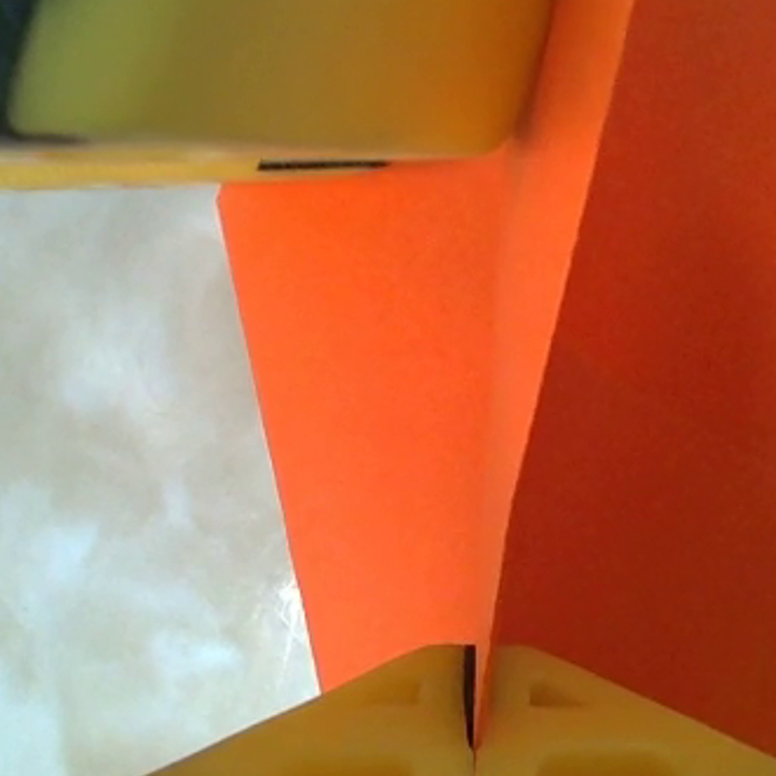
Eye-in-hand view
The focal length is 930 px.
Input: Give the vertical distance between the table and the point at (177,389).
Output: 0mm.
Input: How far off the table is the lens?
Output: 100mm.
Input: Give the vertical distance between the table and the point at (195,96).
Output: 71mm.
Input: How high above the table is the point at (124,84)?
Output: 74mm.
